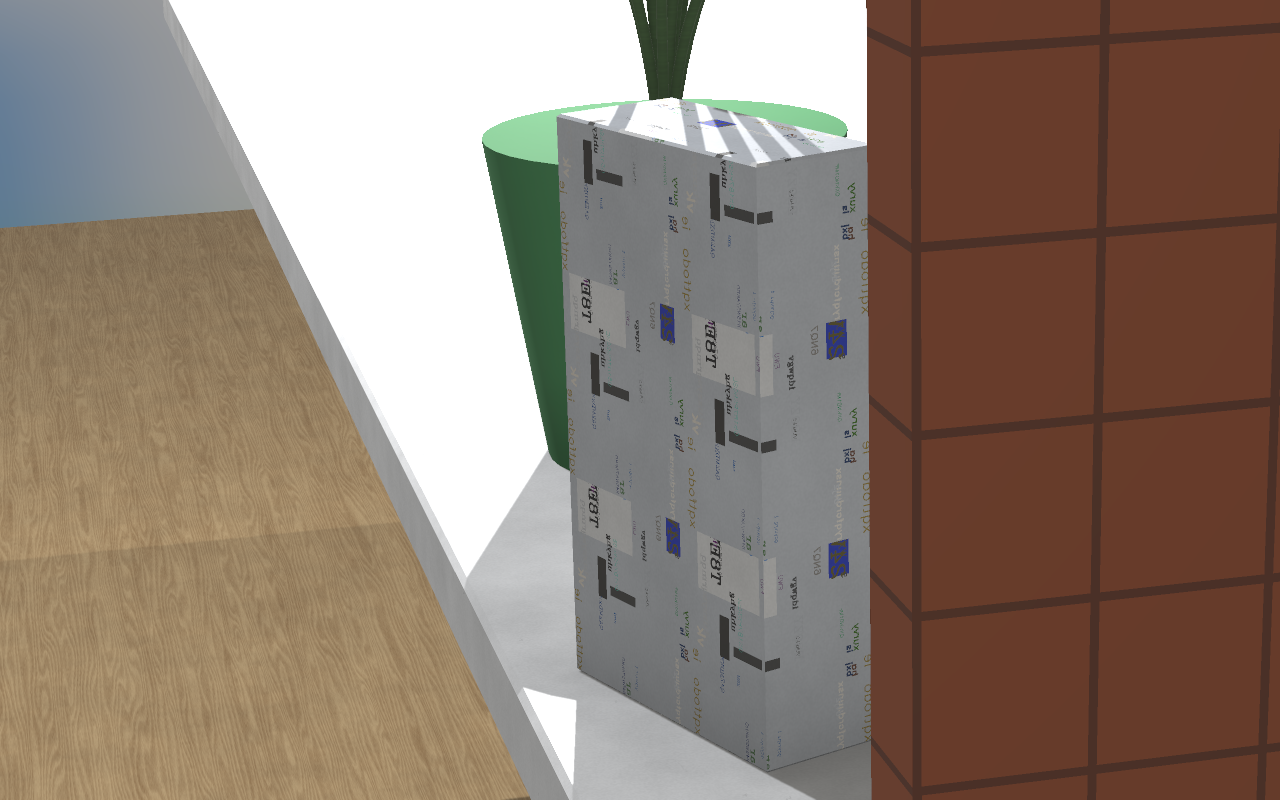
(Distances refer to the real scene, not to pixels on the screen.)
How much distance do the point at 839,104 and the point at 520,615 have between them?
0.89 metres

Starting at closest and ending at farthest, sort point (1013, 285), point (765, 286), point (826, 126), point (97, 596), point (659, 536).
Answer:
1. point (1013, 285)
2. point (765, 286)
3. point (659, 536)
4. point (826, 126)
5. point (97, 596)

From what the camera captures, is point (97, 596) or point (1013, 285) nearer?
point (1013, 285)

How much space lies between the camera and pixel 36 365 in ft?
14.42

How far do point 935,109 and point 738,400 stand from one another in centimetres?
36.3

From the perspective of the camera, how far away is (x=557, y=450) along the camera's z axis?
103.4cm

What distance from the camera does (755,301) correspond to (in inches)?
28.68

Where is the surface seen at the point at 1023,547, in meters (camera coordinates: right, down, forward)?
(0.055, 0.021, 0.404)

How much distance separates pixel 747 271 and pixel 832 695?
0.12 meters

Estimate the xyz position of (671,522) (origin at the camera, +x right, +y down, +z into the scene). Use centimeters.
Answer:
(0.9, 3.4, 78.2)

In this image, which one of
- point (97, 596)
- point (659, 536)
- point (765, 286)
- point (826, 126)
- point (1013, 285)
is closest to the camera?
point (1013, 285)

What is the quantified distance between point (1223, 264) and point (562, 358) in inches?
24.35

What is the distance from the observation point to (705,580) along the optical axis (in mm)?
772

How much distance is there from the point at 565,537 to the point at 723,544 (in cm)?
20.3

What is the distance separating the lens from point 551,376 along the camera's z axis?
1017 millimetres

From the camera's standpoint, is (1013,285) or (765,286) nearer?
(1013,285)

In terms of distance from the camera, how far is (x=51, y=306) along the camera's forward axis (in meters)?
4.76

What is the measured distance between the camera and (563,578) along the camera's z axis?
3.016 feet

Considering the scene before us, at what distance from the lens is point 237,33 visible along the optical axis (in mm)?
2080

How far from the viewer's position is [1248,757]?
16.58 inches

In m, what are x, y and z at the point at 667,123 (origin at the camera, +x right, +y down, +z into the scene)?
(0.008, -0.076, 0.775)

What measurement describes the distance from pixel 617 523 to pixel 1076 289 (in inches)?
16.54
